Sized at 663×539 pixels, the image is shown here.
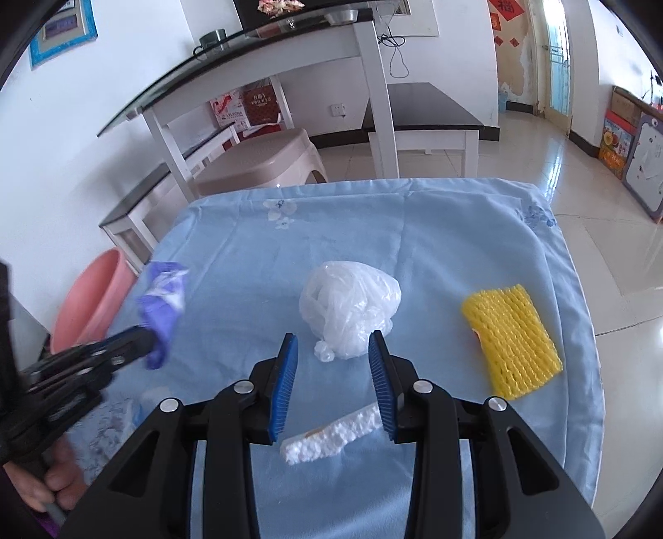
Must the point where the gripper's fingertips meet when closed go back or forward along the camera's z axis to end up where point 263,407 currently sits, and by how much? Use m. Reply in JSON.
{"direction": "back", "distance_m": 0.060}

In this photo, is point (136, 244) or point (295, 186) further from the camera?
point (136, 244)

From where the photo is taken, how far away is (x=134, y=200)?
2.498 feet

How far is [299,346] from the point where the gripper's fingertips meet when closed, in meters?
0.065

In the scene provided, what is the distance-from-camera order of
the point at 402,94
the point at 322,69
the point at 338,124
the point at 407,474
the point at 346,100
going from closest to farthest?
1. the point at 407,474
2. the point at 402,94
3. the point at 322,69
4. the point at 346,100
5. the point at 338,124

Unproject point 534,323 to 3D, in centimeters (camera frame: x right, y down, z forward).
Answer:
(14.1, 3.5, 13.4)

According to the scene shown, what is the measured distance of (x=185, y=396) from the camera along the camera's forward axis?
0.170m

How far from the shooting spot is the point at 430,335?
0.167 m

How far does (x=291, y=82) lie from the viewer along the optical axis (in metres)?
1.345

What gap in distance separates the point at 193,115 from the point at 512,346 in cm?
188.5

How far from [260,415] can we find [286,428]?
99mm

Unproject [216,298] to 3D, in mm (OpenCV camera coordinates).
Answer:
(-116, 25, 238)

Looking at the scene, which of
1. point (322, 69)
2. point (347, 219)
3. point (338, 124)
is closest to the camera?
point (347, 219)

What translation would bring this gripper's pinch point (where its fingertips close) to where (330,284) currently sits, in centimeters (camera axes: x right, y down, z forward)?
(-0.2, -3.0, 2.2)

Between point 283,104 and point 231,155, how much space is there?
1.026 meters

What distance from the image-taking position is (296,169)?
56.7cm

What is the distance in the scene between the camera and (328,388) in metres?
0.160

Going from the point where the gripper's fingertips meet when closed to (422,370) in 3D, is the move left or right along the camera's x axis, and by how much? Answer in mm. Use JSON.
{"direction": "right", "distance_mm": 58}

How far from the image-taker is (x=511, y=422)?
0.052m

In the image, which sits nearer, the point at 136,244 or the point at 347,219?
the point at 347,219

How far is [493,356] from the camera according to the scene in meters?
0.131

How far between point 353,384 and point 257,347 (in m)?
0.083

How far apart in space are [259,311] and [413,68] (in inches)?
64.66

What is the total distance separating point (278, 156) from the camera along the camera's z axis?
509mm

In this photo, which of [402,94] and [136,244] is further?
[136,244]

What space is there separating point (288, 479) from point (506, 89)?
10.742ft

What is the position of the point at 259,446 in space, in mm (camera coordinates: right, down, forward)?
(-49, 116, 137)
